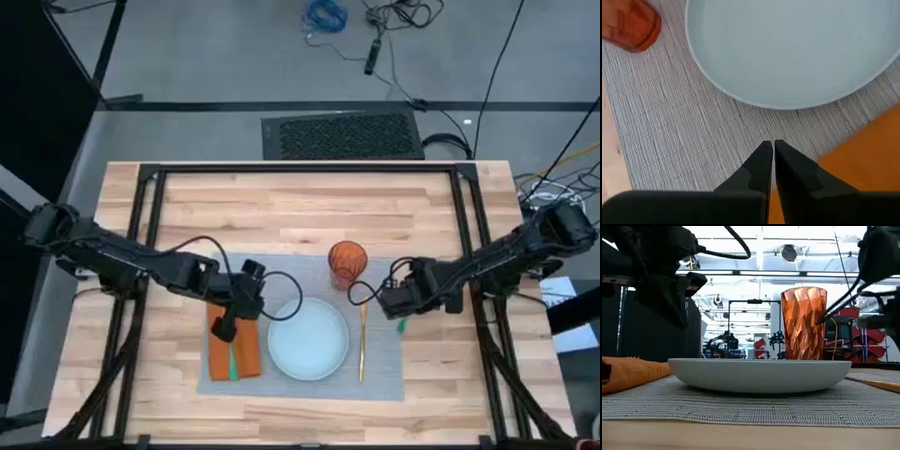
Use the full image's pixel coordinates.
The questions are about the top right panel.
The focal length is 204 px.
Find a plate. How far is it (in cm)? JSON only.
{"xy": [804, 51], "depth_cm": 18.9}
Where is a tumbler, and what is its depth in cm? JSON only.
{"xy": [612, 22], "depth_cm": 19.3}
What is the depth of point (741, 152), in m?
0.193
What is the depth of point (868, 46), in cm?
17.3
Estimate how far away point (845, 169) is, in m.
0.152
